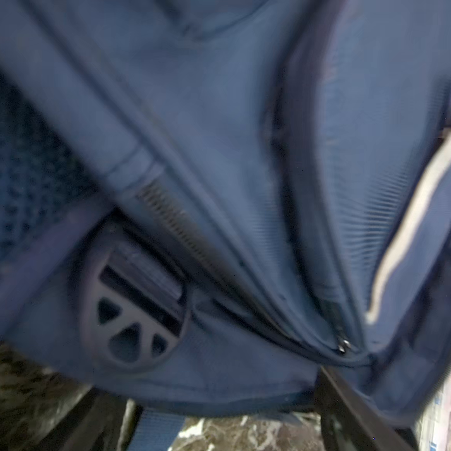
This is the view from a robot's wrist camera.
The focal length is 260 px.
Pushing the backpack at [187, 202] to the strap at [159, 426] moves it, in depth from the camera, farther
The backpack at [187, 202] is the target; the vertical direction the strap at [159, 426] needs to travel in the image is up.
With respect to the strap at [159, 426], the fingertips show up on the right side of the frame.
